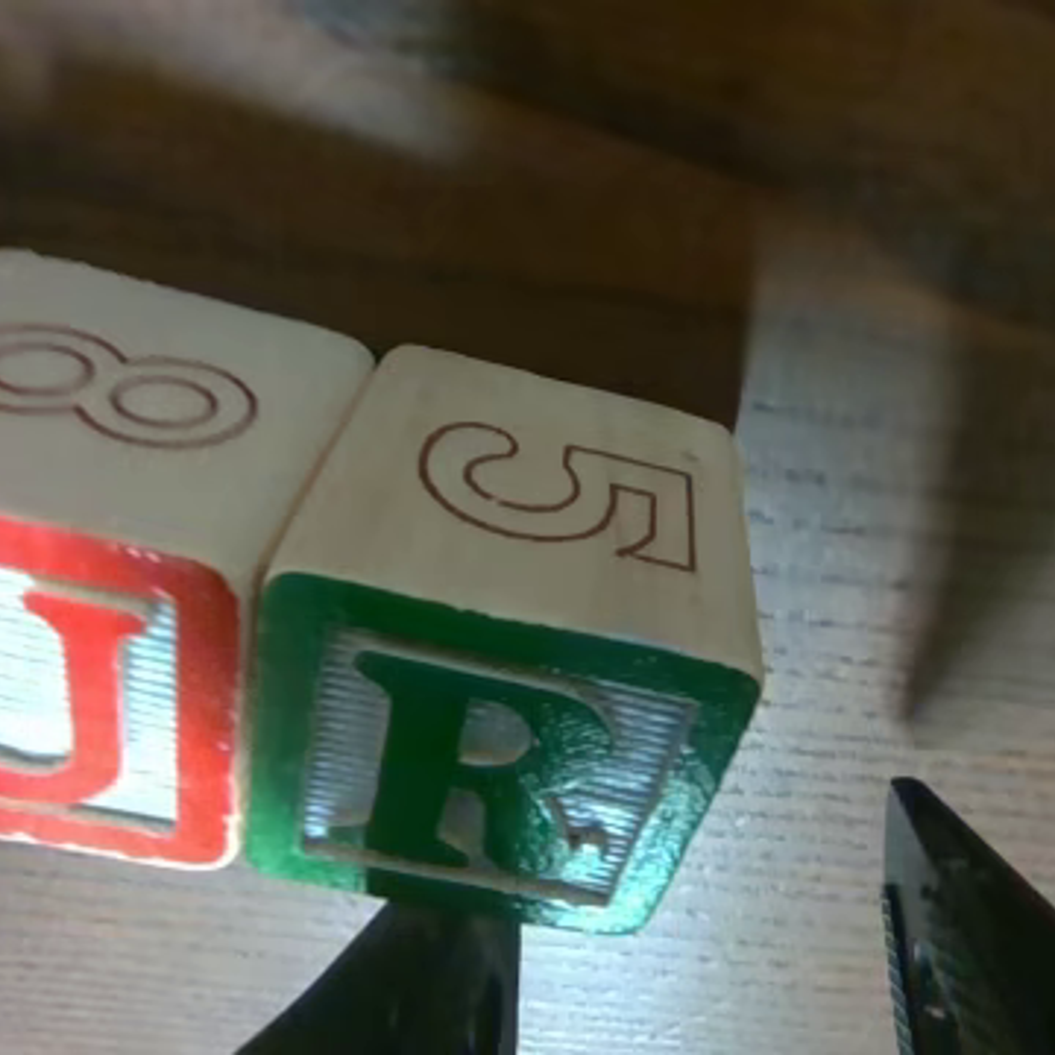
Edge to edge, how wide is the cube at (508,675)?
A) 1.1 inches
B) 2.3 inches
A
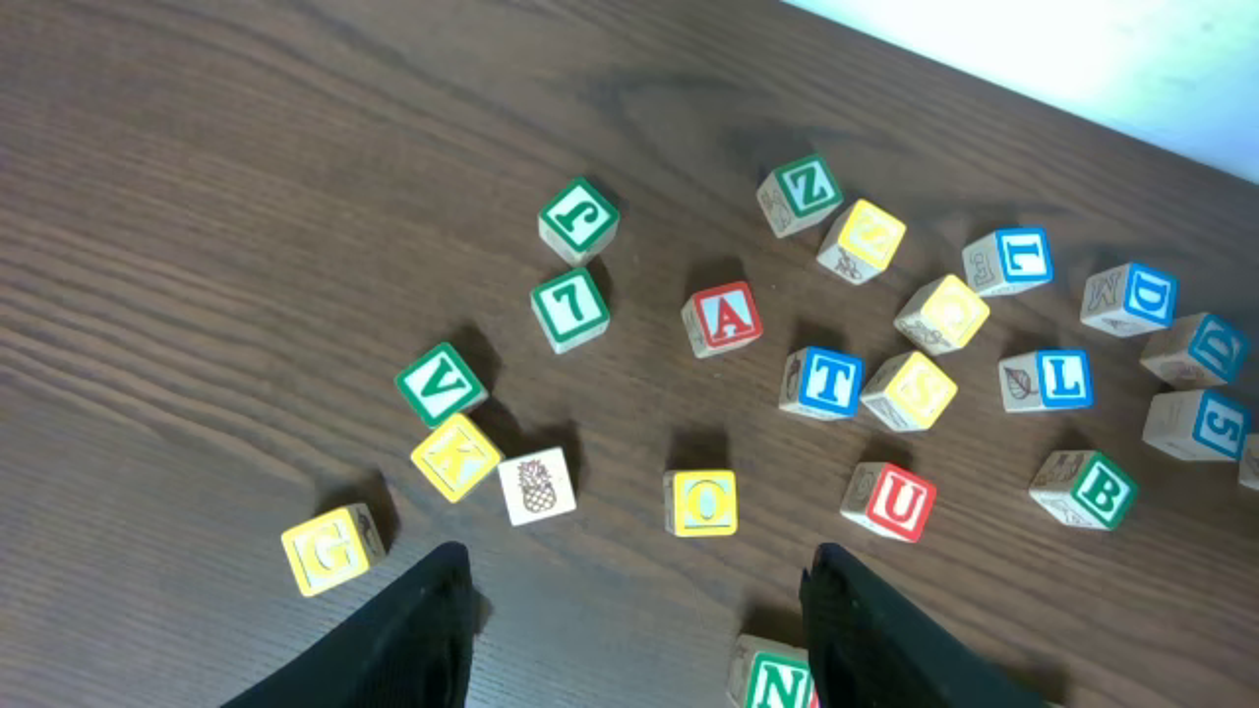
Edge to edge, how wide is the yellow-faced cube at (457,459)?
A) 3.6 inches
B) 2.1 inches
C) 1.2 inches
D) 6.2 inches
C
